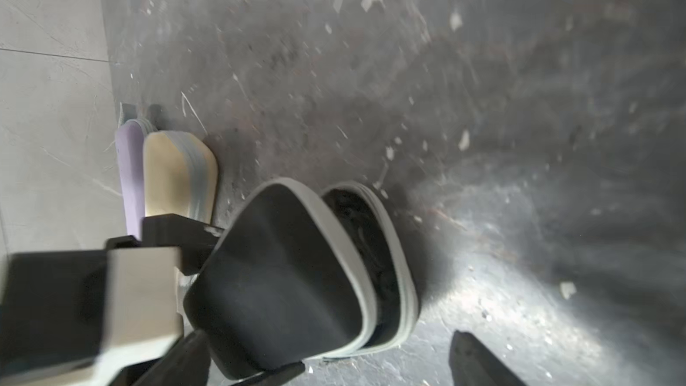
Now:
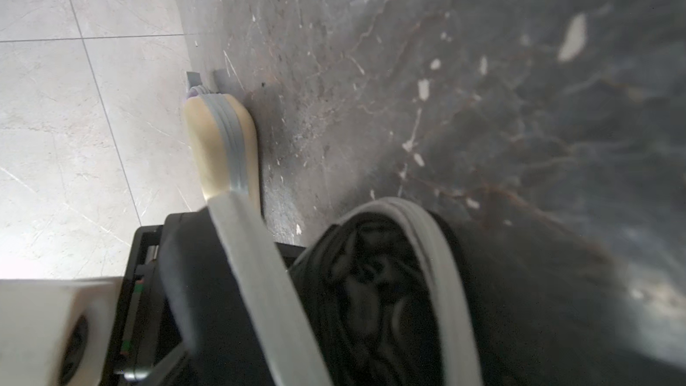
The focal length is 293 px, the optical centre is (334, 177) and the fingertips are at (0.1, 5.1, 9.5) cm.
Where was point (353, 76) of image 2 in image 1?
[337, 138]
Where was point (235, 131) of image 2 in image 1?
[201, 168]
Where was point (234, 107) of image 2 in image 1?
[200, 146]
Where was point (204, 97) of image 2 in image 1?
[169, 134]
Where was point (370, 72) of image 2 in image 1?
[352, 138]
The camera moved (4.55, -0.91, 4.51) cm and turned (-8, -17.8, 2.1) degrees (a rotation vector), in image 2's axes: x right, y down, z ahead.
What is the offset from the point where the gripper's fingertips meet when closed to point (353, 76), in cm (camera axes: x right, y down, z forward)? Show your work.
Match in image 1: (337, 138)
Lens distortion: small
Without the rotation = (337, 138) rotated by (8, 17.8, -2.1) degrees = (431, 90)
Shift in x = 431 - 353 = 78 px
Pixels from centre = 431 - 334 = 97 px
Depth = (focal length * move right - pixels from centre * move ahead) / shift = (293 * 4.55 - 97 * 4.51) / 78 = (1333.15 - 437.47) / 78 = 895.68 / 78 = 11.5 cm
Right of the camera: about 0.7 cm
Down from the camera: about -3.7 cm
From the fingertips = (right, down, depth) - fingertips = (0.7, -3.7, 11.5) - (0.1, 5.1, 9.5) = (0.6, -8.8, 2.0) cm
Between the fingers? no
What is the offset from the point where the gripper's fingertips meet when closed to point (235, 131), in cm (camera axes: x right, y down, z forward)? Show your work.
Match in image 1: (201, 168)
Lens distortion: small
Without the rotation = (201, 168) rotated by (8, 17.8, -2.1) degrees = (298, 132)
Shift in x = 298 - 235 = 63 px
Pixels from centre = 298 - 334 = -36 px
Depth = (focal length * move right - pixels from centre * move ahead) / shift = (293 * 4.55 - (-36) * 4.51) / 63 = (1333.15 - (-162.36)) / 63 = 1495.51 / 63 = 23.7 cm
Right of the camera: about -8.0 cm
Down from the camera: about -3.5 cm
From the fingertips = (right, down, depth) - fingertips = (-8.0, -3.5, 23.7) - (0.1, 5.1, 9.5) = (-8.1, -8.6, 14.2) cm
Between the fingers? no
